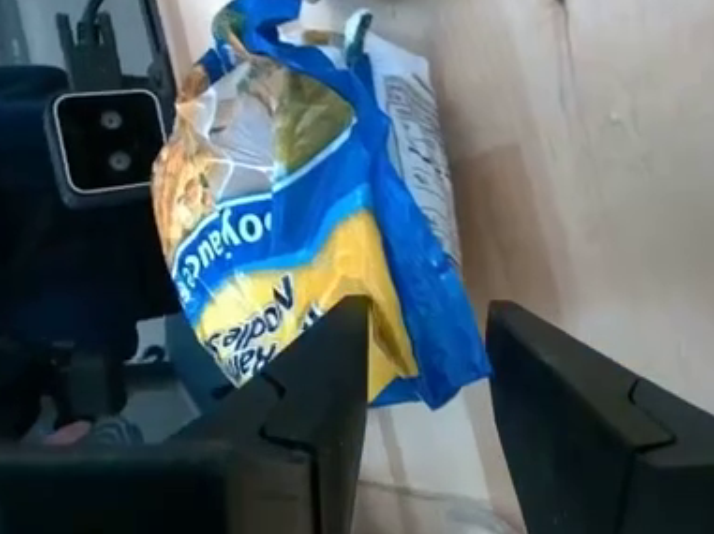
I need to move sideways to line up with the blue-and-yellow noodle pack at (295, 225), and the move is 2.6cm left.
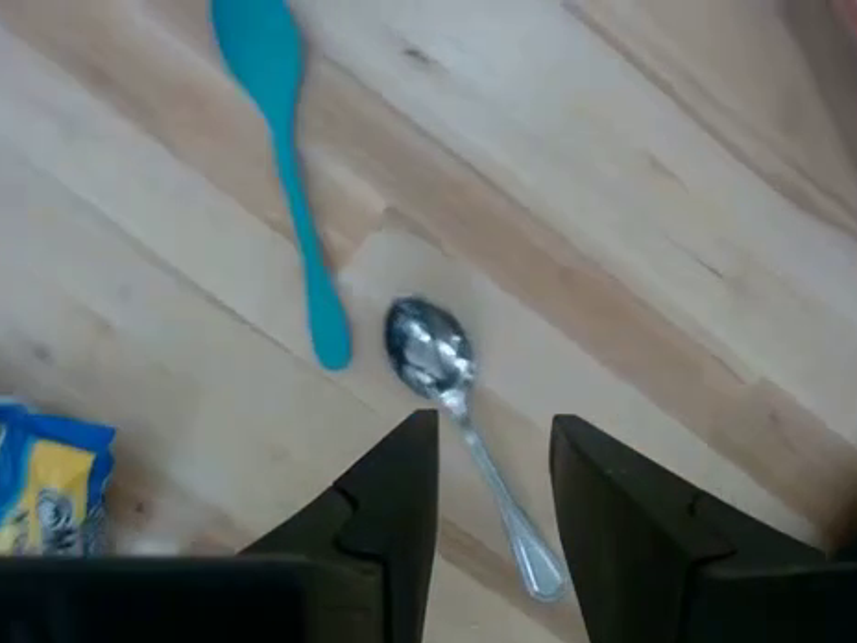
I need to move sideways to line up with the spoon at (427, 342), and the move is 1.7cm left.
